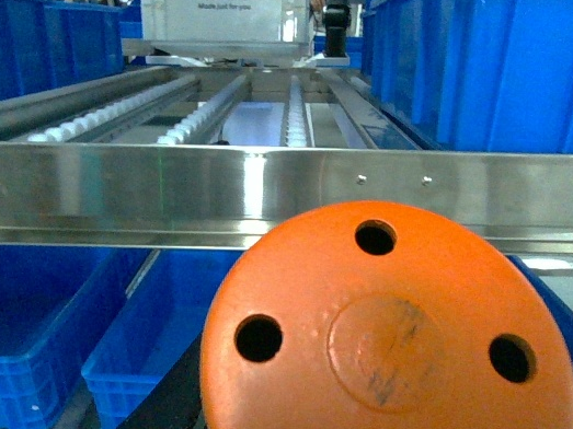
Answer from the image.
- Say how far point 417,106 is from point 9,43. (Unit: inches) Just the number.
= 23.8
- Is the distance from the camera to the orange cap at pixel 391,338 greater than the distance to point 9,43? Reply YES or NO.
= NO
- For this image, determine the depth of point 495,49. (Unit: inches) Just the number.
= 13.9
- What distance separates point 553,42 from the camera in inches? Just the number.
= 13.5
